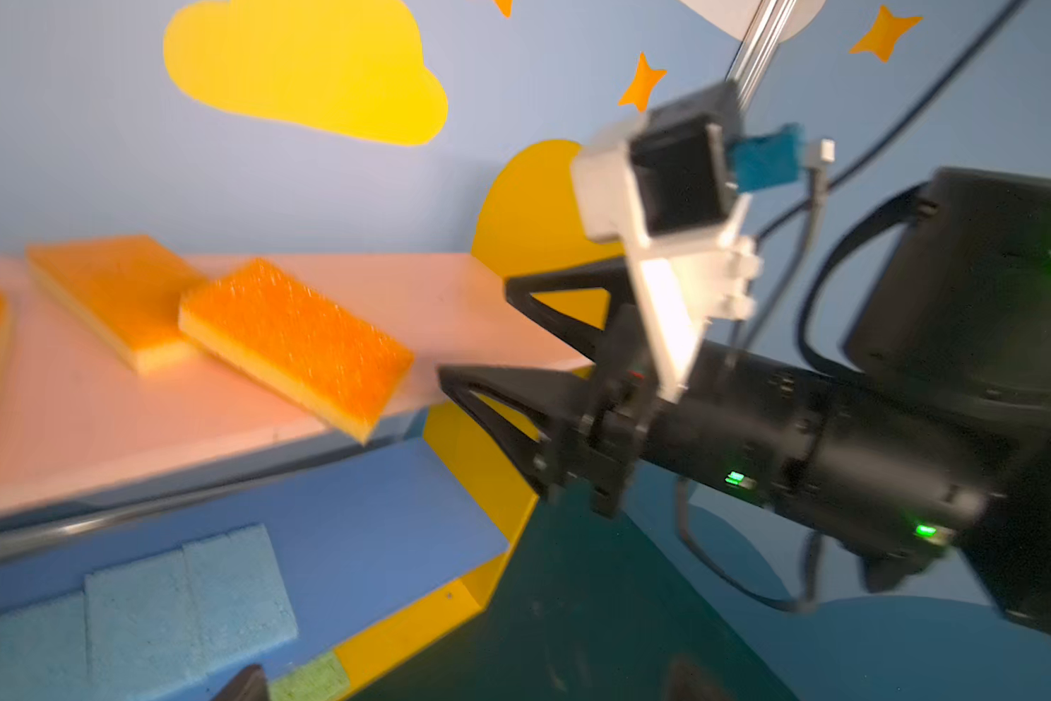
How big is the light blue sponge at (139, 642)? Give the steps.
Actual size ≈ 11.3 cm
Edge pixels: (124, 565), (151, 699)
Apparent size = √((151 − 124)² + (699 − 565)²) = 137 px
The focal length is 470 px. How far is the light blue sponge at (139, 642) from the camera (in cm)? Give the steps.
Distance = focal length × actual size ÷ apparent size = 470 × 11.3 ÷ 137 = 38.8 cm
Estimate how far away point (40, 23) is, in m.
0.320
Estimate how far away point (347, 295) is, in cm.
37.6
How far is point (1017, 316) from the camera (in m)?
0.129
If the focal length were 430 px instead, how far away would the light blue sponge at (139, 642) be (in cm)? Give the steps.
Distance = focal length × actual size ÷ apparent size = 430 × 11.3 ÷ 137 = 35.5 cm
